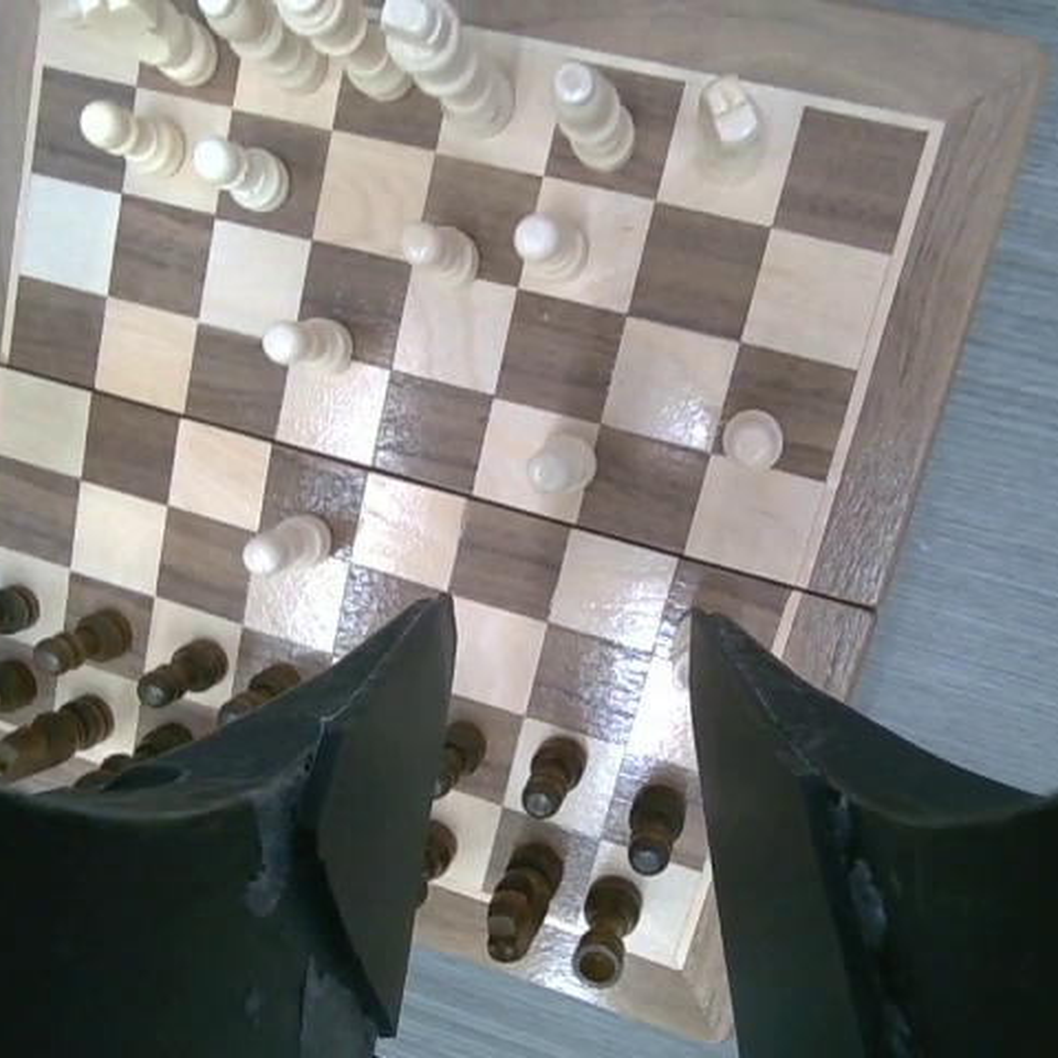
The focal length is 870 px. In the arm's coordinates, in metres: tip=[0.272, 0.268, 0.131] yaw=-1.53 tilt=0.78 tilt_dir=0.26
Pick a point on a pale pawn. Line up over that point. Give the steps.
Pale pawn: at (250, 175)
Going straight down, the gripper lands at: (641, 557)
Gap right in the picture: about -0.102 m
Gap up in the picture: about 0.100 m
Picture right, in the arm's axes = (cos(yaw), sin(yaw)) = (cos(-1.53), sin(-1.53)) = (0.041, -0.999)
Picture up, in the arm's axes = (-sin(yaw), cos(yaw)) = (0.999, 0.041)
Move = gap right * picture right + gap up * picture up = -0.102 * (0.041, -0.999) + 0.100 * (0.999, 0.041) = (0.096, 0.106) m
Goal = tip + move = (0.272, 0.268) + (0.096, 0.106) = (0.368, 0.374) m
Length of the move = sqrt(0.096^2 + 0.106^2) = 0.143 m
Lined up before moving (within 0.02 m)? 0.143 >= 0.02, so no
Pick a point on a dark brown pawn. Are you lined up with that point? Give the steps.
Dark brown pawn: at (9, 611)
Going straight down, the gripper lands at: (641, 557)
Gap right in the picture: about -0.197 m
Gap up in the picture: about -0.023 m
Picture right, in the arm's axes = (cos(yaw), sin(yaw)) = (cos(-1.53), sin(-1.53)) = (0.041, -0.999)
Picture up, in the arm's axes = (-sin(yaw), cos(yaw)) = (0.999, 0.041)
Move = gap right * picture right + gap up * picture up = -0.197 * (0.041, -0.999) + (-0.023) * (0.999, 0.041) = (-0.031, 0.196) m
Goal = tip + move = (0.272, 0.268) + (-0.031, 0.196) = (0.241, 0.464) m
Length of the move = sqrt((-0.031)^2 + 0.196^2) = 0.198 m
Lined up (within 0.02 m)? 0.198 >= 0.02, so no
